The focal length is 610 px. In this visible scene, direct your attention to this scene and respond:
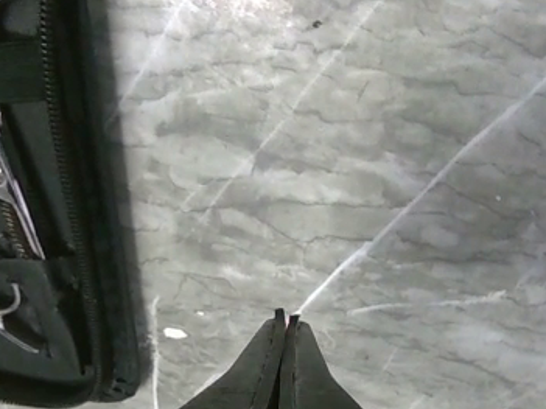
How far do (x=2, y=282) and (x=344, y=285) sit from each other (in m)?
0.11

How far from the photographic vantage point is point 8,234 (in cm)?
19.0

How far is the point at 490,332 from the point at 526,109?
0.07 m

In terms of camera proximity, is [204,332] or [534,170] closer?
[534,170]

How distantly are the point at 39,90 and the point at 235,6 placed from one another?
54 millimetres

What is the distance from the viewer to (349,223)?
169 millimetres

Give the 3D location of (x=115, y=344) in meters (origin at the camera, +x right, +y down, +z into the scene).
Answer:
(-0.054, 0.049, 0.212)

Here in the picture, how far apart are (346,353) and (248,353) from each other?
0.09 meters

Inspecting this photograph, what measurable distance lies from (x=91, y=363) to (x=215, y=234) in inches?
2.97

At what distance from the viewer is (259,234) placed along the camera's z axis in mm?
178

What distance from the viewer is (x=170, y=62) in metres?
0.16

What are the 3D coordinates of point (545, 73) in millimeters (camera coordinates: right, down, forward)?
(60, -29, 135)

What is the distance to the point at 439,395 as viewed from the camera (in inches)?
7.74

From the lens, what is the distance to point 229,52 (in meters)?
0.15

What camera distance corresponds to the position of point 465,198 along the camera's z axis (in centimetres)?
15.6

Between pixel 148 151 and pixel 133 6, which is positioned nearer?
pixel 133 6

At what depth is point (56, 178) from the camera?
0.583 ft

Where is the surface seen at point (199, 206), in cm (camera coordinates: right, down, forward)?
(-2.1, 0.1, 17.8)

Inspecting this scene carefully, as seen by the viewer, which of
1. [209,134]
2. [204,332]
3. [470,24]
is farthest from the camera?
[204,332]

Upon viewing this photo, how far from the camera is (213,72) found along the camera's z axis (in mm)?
155

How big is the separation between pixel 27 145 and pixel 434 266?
0.385ft

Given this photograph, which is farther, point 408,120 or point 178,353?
point 178,353

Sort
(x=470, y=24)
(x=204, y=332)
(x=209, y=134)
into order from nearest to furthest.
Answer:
(x=470, y=24), (x=209, y=134), (x=204, y=332)
